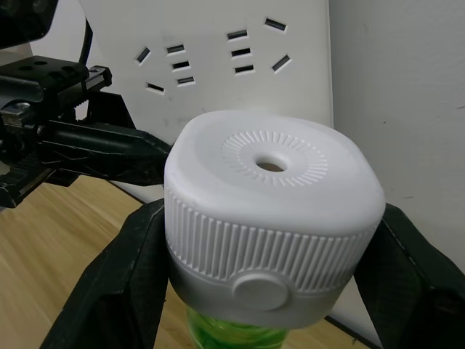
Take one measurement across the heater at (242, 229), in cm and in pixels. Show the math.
Real size ~ 5.2 cm
Endpoints: (165, 229), (375, 229)
Apparent size = 375 - 165 = 210 px
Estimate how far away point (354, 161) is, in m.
0.081
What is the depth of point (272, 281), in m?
0.064
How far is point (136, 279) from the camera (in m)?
0.062
